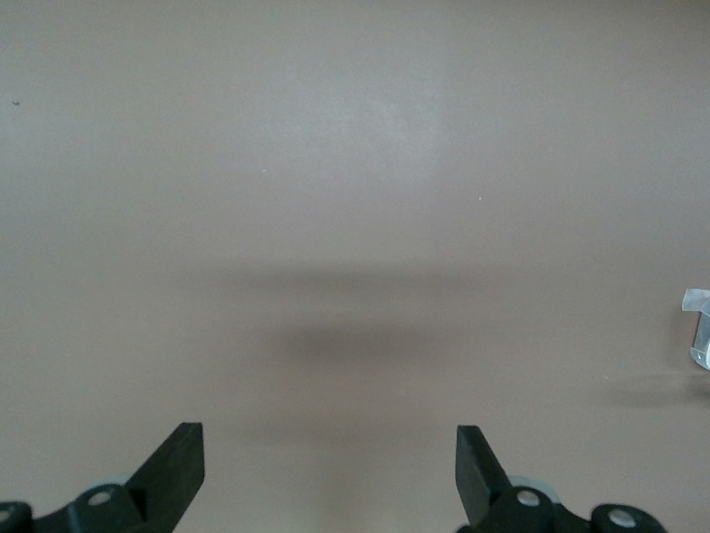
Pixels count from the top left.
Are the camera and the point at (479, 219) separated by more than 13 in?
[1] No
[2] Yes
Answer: [2] Yes
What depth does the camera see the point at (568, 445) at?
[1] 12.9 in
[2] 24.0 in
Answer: [2] 24.0 in
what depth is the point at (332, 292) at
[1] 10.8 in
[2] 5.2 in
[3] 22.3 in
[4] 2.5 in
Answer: [3] 22.3 in
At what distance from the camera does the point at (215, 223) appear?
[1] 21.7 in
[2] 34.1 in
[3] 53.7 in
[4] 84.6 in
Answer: [1] 21.7 in
